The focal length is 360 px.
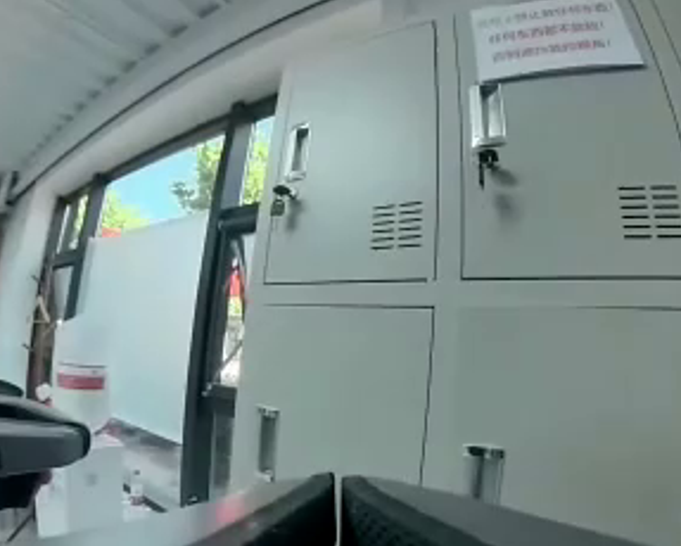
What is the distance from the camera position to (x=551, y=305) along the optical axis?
0.35m

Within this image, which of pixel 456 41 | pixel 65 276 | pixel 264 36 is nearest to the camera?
pixel 456 41

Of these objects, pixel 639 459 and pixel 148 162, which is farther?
pixel 148 162

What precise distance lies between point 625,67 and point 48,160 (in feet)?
12.31

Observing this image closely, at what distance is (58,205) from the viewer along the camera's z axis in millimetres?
3109

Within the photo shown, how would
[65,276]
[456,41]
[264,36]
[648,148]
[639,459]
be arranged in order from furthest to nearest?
[65,276] > [264,36] > [456,41] > [648,148] > [639,459]

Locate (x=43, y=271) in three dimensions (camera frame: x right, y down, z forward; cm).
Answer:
(-294.8, -5.3, 297.7)

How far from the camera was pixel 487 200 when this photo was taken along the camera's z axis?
0.41m

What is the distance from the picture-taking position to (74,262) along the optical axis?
2592 mm

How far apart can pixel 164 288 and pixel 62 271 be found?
5.739ft

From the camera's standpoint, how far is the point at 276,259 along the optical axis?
54.5cm

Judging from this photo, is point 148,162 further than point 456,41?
Yes

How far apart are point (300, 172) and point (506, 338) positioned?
0.39 meters

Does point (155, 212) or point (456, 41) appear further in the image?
point (155, 212)

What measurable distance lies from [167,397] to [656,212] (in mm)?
2061

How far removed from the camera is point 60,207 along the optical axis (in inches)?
122.72

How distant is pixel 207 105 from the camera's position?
6.312 ft

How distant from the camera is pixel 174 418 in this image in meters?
1.71

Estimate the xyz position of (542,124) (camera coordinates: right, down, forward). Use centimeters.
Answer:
(24.8, -18.6, 39.8)

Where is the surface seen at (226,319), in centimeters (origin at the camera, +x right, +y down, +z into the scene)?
(-56.3, 22.6, 171.5)

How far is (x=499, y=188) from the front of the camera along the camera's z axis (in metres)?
0.41

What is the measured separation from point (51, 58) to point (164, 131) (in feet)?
3.10

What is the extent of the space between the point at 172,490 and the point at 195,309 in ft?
3.38
